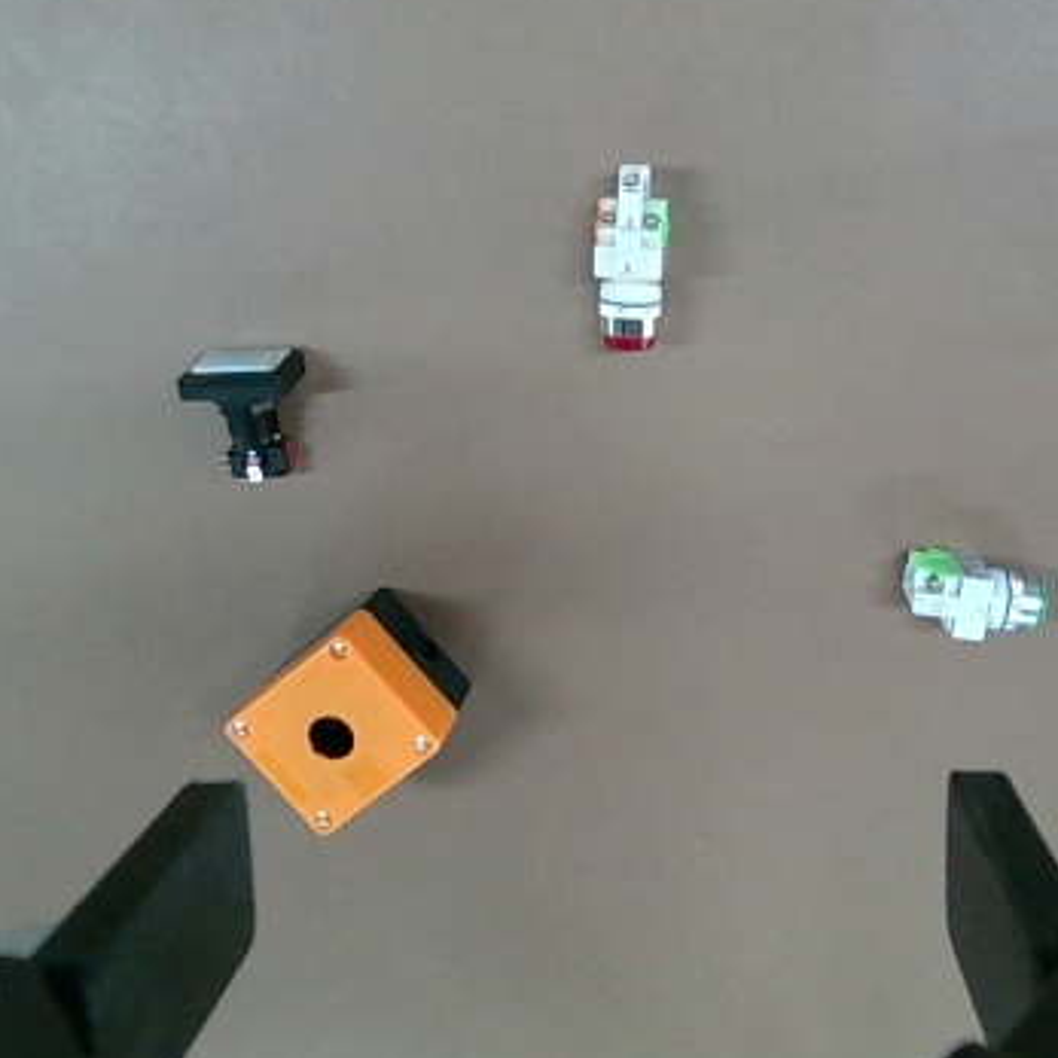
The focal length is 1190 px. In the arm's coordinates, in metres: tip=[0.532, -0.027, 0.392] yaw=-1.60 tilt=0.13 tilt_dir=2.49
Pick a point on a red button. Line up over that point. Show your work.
Red button: pixel (629, 254)
Going straight down, the gripper lands at: (723, 323)
Offset right in the image ≈ -0.040 m
Offset up in the image ≈ 0.037 m
Image right, in the arm's axes = (cos(yaw), sin(yaw)) = (cos(-1.60), sin(-1.60)) = (-0.029, -1.000)
Image up, in the arm's axes = (-sin(yaw), cos(yaw)) = (1.000, -0.029)
Move = offset right * image right + offset up * image up = -0.040 * (-0.029, -1.000) + 0.037 * (1.000, -0.029) = (0.038, 0.039) m
Goal = tip + move = (0.532, -0.027) + (0.038, 0.039) = (0.570, 0.012) m
Distance to move = sqrt(0.038^2 + 0.039^2) = 0.054 m
Lined up to begin with (within 0.02 m)? 0.054 >= 0.02, so no
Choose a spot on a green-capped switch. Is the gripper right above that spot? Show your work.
Green-capped switch: pixel (974, 593)
Going straight down, the gripper lands at: (723, 323)
Offset right in the image ≈ 0.115 m
Offset up in the image ≈ -0.119 m
Image right, in the arm's axes = (cos(yaw), sin(yaw)) = (cos(-1.60), sin(-1.60)) = (-0.029, -1.000)
Image up, in the arm's axes = (-sin(yaw), cos(yaw)) = (1.000, -0.029)
Move = offset right * image right + offset up * image up = 0.115 * (-0.029, -1.000) + (-0.119) * (1.000, -0.029) = (-0.122, -0.112) m
Goal = tip + move = (0.532, -0.027) + (-0.122, -0.112) = (0.410, -0.139) m
Distance to move = sqrt((-0.122)^2 + (-0.112)^2) = 0.166 m
Lined up (within 0.02 m)? 0.166 >= 0.02, so no
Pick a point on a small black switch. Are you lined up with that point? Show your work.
Small black switch: pixel (245, 410)
Going straight down, the gripper lands at: (723, 323)
Offset right in the image ≈ -0.224 m
Offset up in the image ≈ -0.035 m
Image right, in the arm's axes = (cos(yaw), sin(yaw)) = (cos(-1.60), sin(-1.60)) = (-0.029, -1.000)
Image up, in the arm's axes = (-sin(yaw), cos(yaw)) = (1.000, -0.029)
Move = offset right * image right + offset up * image up = -0.224 * (-0.029, -1.000) + (-0.035) * (1.000, -0.029) = (-0.029, 0.225) m
Goal = tip + move = (0.532, -0.027) + (-0.029, 0.225) = (0.503, 0.198) m
Distance to move = sqrt((-0.029)^2 + 0.225^2) = 0.227 m
Lined up (within 0.02 m)? 0.227 >= 0.02, so no
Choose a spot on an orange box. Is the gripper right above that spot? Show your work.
Orange box: pixel (349, 711)
Going straight down, the gripper lands at: (723, 323)
Offset right in the image ≈ -0.171 m
Offset up in the image ≈ -0.168 m
Image right, in the arm's axes = (cos(yaw), sin(yaw)) = (cos(-1.60), sin(-1.60)) = (-0.029, -1.000)
Image up, in the arm's axes = (-sin(yaw), cos(yaw)) = (1.000, -0.029)
Move = offset right * image right + offset up * image up = -0.171 * (-0.029, -1.000) + (-0.168) * (1.000, -0.029) = (-0.163, 0.176) m
Goal = tip + move = (0.532, -0.027) + (-0.163, 0.176) = (0.369, 0.149) m
Distance to move = sqrt((-0.163)^2 + 0.176^2) = 0.240 m
Lined up (within 0.02 m)? 0.240 >= 0.02, so no
